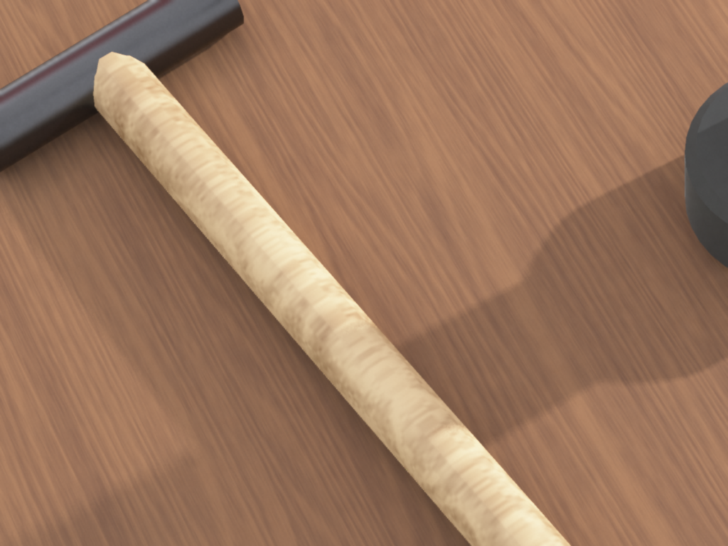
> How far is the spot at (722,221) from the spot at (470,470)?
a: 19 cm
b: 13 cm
b
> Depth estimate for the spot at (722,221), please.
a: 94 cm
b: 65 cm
a
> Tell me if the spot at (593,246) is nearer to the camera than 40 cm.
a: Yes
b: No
b
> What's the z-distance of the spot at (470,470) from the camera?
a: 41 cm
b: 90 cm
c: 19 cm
b
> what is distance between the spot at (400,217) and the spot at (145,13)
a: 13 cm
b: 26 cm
a
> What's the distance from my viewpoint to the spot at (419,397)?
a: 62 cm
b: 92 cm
b
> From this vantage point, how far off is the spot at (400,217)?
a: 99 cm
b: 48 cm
a
